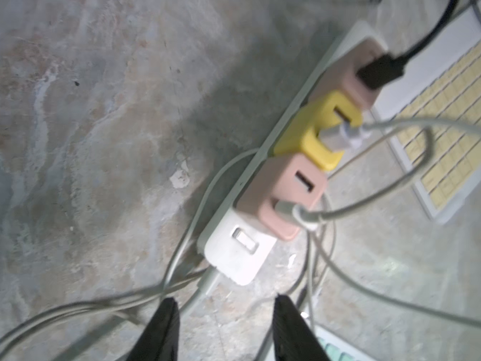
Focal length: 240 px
<question>Gripper tips nearest to the yellow keyboard at x=466, y=108 or the white power strip at x=235, y=250?</question>
<answer>The white power strip.</answer>
